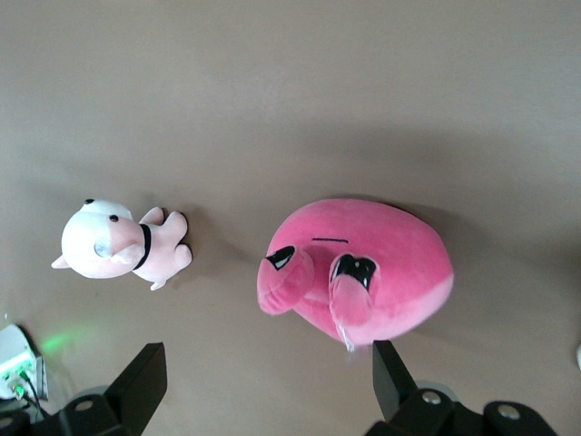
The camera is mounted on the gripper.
**what is distance of the pink toy at (363, 272) to the camera**
25.7 centimeters

**State how much farther from the camera the spot at pixel (198, 93) is than the spot at pixel (499, 282).**
14.8 centimeters

**For my depth test, please say which of the spot at pixel (63, 147) and the spot at pixel (517, 54) is the farther object.**
the spot at pixel (63, 147)

